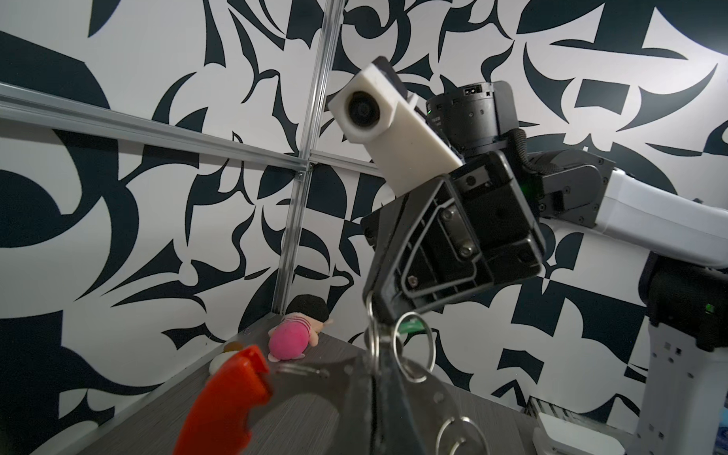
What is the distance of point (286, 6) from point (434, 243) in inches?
25.88

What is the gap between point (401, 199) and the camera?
0.160 meters

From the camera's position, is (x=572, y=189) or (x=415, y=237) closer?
(x=415, y=237)

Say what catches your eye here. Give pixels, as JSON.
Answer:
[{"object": "keys", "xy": [409, 326]}]

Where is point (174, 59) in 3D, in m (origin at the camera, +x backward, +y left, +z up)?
(-0.392, 0.279, 0.233)

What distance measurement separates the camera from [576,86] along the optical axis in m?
0.586

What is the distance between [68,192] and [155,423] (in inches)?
13.33

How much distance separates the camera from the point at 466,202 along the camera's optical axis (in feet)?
0.513

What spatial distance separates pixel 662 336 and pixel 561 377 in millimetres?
422

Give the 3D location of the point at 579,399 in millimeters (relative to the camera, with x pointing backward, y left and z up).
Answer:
(-650, -531, -396)

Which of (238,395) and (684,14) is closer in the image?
(238,395)

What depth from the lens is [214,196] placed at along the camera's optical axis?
0.533 m

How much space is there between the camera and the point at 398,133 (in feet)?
0.528

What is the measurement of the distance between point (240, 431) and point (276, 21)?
67.2cm

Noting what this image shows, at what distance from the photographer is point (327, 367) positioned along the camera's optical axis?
0.328ft

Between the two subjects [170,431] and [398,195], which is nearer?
[398,195]

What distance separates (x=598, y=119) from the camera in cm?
58.0

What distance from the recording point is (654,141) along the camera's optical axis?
555mm
